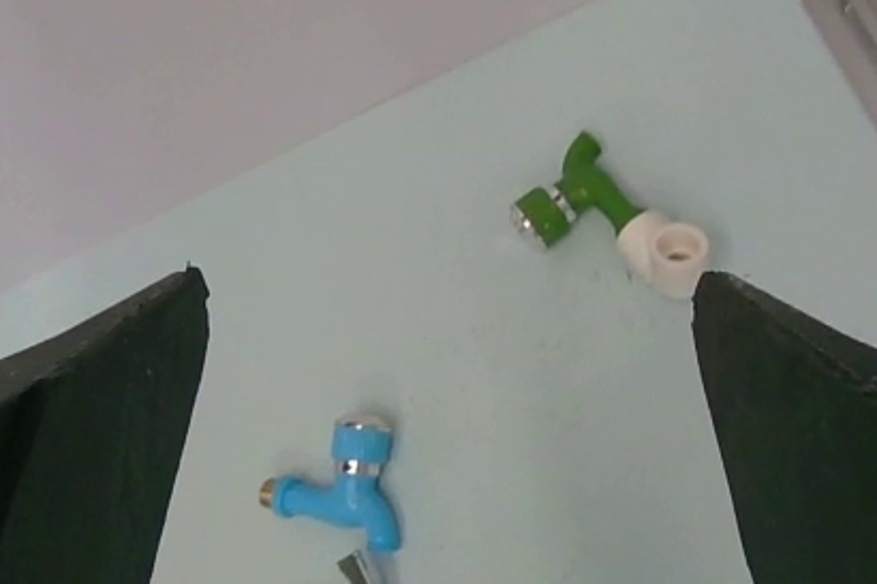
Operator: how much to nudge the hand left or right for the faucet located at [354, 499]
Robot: From here, 2.5 inches to the left.
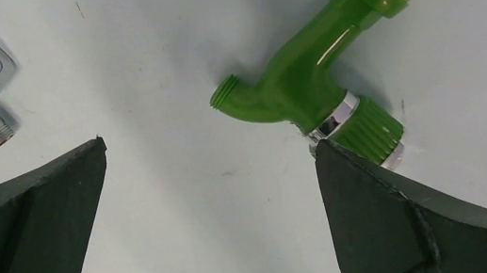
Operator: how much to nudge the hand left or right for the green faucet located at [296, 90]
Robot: From here, 1.5 inches to the right.
